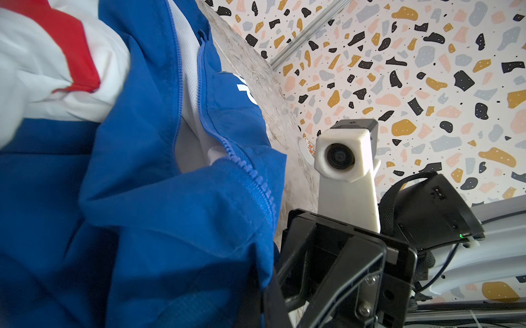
What planar move lines the claw up with the blue zipper teeth at (247, 166), no forward motion?
Left by 0.2 inches, then up by 1.9 inches
how far is the blue zipper teeth at (247, 166) in front of gripper along the direction its pointing
Roughly 0.8 inches
